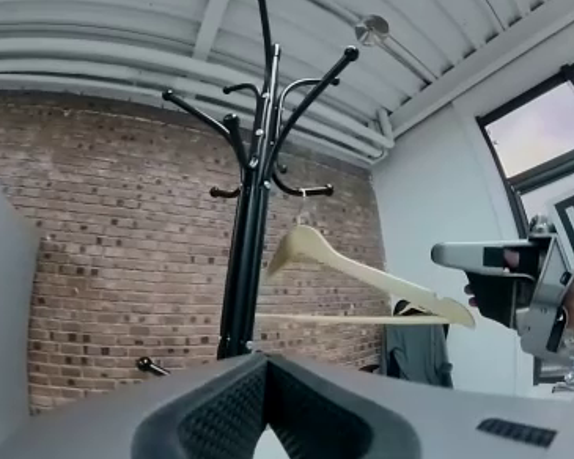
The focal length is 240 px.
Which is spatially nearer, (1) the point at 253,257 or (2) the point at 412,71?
(1) the point at 253,257

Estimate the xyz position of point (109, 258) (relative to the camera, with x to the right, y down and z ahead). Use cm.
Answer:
(-92.8, 14.3, 104.5)

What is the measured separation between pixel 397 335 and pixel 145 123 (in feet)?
7.936

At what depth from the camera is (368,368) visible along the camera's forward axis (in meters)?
1.707

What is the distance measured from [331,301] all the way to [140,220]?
1.428 meters

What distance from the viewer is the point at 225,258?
55.38 inches

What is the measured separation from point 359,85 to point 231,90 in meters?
1.795

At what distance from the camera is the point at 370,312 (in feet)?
6.431

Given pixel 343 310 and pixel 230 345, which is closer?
pixel 230 345

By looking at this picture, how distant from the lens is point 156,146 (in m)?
1.354

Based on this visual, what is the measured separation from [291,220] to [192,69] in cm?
120.3

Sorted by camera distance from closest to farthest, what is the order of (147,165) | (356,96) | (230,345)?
(230,345) < (147,165) < (356,96)

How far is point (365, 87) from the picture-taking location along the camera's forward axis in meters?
1.918

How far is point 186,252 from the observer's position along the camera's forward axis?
1286mm

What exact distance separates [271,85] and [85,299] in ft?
4.139

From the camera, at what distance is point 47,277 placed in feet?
2.769

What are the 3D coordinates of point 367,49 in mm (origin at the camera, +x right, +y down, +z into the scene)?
(626, -1376, 1555)

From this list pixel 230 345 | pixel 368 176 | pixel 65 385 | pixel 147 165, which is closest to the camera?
pixel 230 345

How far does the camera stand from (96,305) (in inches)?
37.29

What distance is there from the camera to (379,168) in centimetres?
245.3

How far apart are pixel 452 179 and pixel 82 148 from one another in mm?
2691

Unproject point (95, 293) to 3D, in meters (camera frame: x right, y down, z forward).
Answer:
(-0.969, 0.314, 0.960)
